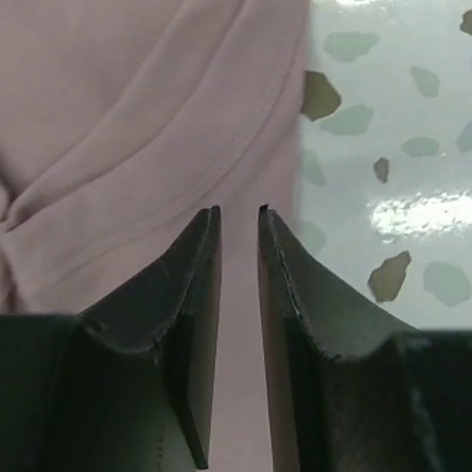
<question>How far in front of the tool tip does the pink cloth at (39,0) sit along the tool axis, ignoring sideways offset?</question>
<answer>7.6 cm</answer>
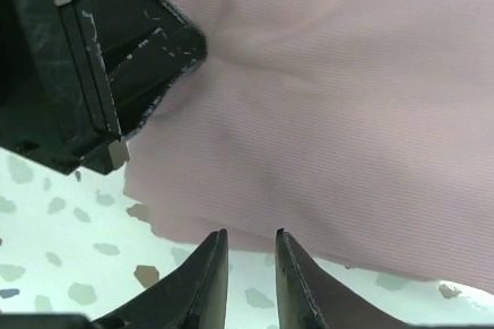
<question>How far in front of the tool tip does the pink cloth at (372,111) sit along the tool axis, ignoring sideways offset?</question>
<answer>7.8 cm</answer>
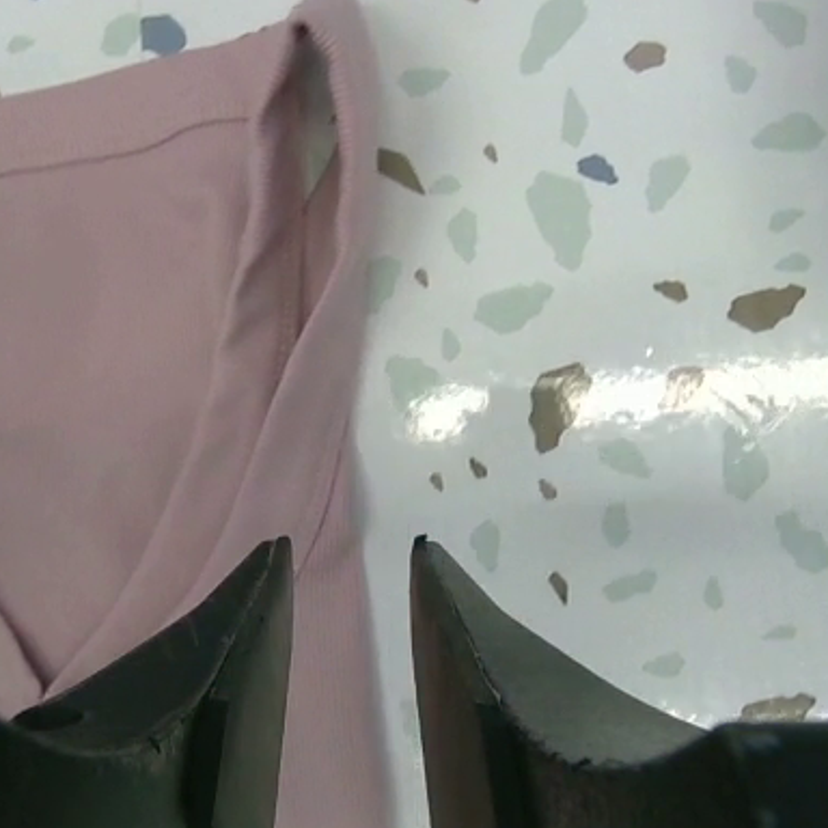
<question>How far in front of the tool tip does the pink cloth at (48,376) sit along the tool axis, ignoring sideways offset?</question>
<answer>10.1 cm</answer>
